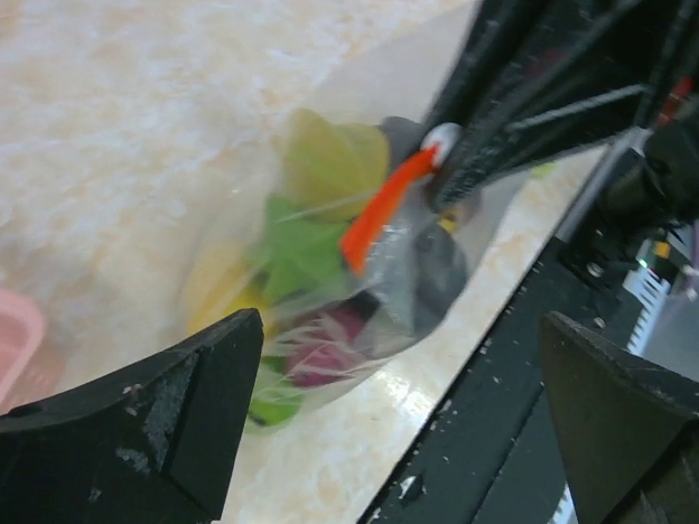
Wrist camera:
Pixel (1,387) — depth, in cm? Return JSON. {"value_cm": 23.3}
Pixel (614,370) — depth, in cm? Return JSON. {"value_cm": 9.2}
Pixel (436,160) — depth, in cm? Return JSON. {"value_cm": 15.9}
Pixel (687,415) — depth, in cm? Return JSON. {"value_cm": 6.8}
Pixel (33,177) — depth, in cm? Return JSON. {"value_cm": 35.7}
